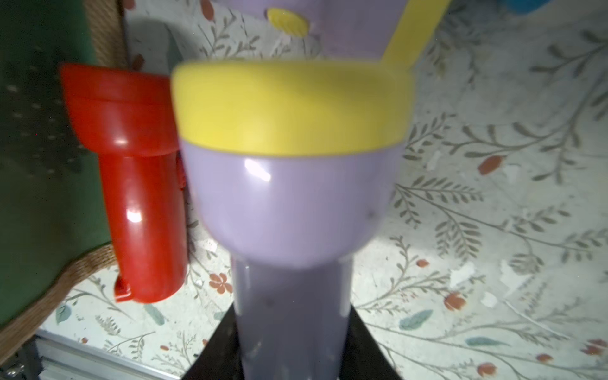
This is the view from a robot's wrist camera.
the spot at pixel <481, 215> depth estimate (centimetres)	11.4
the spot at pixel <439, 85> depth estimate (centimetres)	10.0
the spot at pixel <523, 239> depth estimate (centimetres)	11.4
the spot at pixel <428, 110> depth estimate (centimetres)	10.4
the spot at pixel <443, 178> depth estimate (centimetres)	11.1
